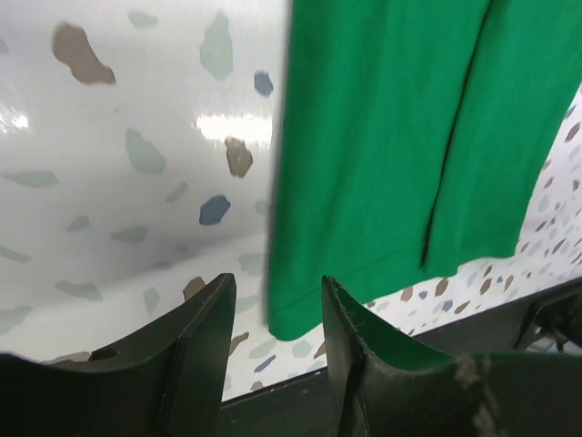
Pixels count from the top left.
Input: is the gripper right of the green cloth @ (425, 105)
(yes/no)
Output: No
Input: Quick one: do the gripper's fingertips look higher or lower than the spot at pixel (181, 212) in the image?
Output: Lower
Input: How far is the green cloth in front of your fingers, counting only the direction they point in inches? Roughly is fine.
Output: 3 in
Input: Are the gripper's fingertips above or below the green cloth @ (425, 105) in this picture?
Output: Below
